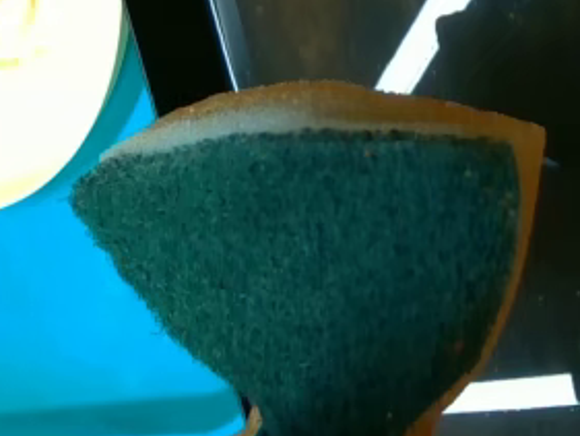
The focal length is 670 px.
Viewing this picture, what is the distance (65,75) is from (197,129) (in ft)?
0.632

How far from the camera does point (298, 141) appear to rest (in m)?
0.071

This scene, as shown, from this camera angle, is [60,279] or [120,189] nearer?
[120,189]

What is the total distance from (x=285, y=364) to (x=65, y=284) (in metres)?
0.238

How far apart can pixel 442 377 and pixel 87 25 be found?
8.25 inches

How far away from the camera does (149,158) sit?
7.7 centimetres

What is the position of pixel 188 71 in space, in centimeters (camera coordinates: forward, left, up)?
(21.6, 3.2, 4.7)

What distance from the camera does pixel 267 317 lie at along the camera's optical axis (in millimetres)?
74

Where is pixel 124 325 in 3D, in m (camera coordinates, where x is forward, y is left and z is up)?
(0.289, 0.069, -0.045)

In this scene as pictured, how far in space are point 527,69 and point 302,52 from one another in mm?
72

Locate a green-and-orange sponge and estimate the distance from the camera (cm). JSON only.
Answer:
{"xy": [314, 240], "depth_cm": 7.1}

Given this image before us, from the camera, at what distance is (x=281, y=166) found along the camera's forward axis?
2.81 inches

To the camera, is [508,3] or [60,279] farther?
[60,279]

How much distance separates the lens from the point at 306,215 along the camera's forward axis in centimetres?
7.1

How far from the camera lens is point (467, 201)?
0.226 ft

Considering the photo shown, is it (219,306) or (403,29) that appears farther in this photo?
(403,29)

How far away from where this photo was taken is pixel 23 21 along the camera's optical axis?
0.253 m

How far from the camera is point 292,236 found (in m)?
0.072
